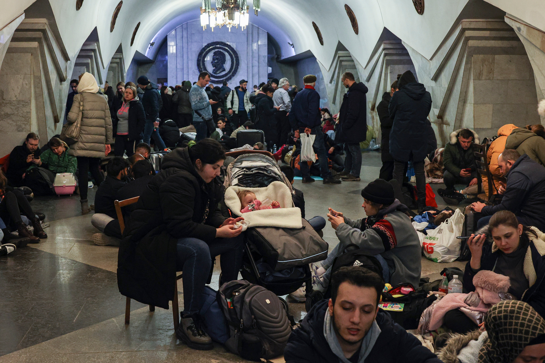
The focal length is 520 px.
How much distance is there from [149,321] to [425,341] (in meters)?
1.69

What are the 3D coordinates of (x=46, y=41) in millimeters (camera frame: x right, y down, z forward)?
(-3736, -2317, 8594)

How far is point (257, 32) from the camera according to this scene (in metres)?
23.9

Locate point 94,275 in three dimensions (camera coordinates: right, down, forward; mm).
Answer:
(-1450, 765, 4234)

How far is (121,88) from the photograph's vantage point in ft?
36.6

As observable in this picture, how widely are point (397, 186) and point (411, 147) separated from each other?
1359mm

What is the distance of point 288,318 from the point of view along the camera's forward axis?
303 centimetres

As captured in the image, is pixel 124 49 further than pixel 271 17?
No

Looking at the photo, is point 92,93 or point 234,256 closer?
point 234,256

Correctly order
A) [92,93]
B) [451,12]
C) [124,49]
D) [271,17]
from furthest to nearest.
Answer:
1. [271,17]
2. [124,49]
3. [451,12]
4. [92,93]

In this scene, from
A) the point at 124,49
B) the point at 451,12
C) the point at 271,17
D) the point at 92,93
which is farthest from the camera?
the point at 271,17

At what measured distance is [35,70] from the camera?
8398 mm

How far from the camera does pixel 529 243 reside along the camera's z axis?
9.70ft

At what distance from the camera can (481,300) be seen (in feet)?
9.60

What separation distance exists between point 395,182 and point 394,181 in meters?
0.02

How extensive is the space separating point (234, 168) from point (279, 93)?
638 cm

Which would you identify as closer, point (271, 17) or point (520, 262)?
point (520, 262)

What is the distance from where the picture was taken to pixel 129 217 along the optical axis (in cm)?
332

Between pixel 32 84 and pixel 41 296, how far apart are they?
222 inches

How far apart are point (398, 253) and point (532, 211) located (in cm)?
138

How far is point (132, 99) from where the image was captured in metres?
7.74

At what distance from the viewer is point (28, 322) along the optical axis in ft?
10.9

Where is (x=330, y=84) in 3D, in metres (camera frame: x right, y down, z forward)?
(1.93, -3.20, 17.20)
